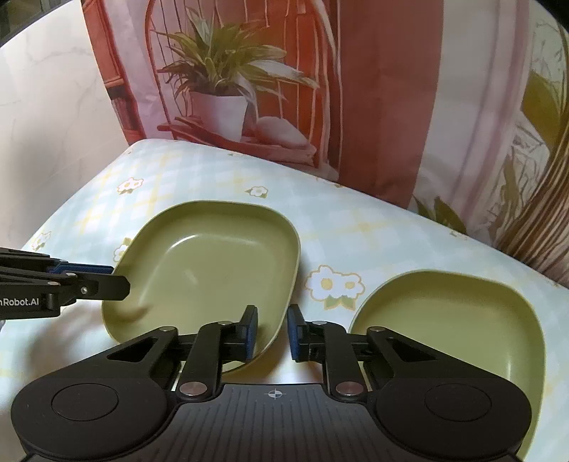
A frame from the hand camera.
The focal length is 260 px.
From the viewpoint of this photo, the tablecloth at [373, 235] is 0.24 m away.
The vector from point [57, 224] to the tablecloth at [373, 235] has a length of 0.44 m.
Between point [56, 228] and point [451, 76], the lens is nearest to point [451, 76].
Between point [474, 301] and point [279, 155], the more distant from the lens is point [279, 155].
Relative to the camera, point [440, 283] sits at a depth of 0.14 m.
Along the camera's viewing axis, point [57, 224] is 0.31 m out.
